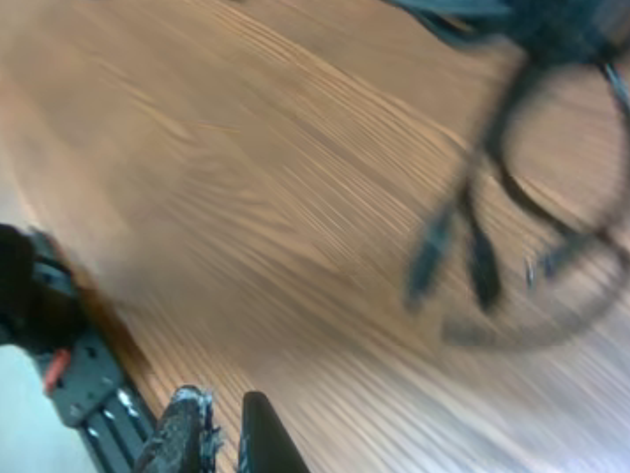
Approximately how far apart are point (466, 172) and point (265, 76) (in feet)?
0.86

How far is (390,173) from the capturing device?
53.8 centimetres

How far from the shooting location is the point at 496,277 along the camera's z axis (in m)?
0.47

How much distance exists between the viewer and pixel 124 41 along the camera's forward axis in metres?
0.77

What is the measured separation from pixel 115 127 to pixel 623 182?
0.54 m

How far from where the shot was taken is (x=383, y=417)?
43.9 centimetres

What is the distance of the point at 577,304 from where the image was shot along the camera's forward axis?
1.443 ft

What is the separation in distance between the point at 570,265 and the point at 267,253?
9.72 inches

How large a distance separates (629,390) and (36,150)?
687 millimetres

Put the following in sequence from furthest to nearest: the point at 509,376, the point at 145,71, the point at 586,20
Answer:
1. the point at 145,71
2. the point at 509,376
3. the point at 586,20

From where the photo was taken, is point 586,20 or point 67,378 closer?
point 586,20

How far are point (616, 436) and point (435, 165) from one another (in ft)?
0.81

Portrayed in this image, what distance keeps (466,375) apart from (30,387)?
1490 mm

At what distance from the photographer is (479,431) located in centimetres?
41.8

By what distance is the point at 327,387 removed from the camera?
1.513 ft

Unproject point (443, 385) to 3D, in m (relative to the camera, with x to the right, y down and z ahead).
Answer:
(0.091, 0.108, 0.439)

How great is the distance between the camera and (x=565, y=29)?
0.470ft

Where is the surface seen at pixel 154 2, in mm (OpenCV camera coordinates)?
(-234, -341, 796)

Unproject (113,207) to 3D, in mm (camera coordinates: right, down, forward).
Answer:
(-228, -33, 624)

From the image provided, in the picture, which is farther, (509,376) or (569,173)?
(569,173)

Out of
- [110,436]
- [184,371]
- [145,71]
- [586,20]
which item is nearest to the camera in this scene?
[586,20]

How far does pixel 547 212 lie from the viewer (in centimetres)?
47.8

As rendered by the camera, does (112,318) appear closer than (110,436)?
No
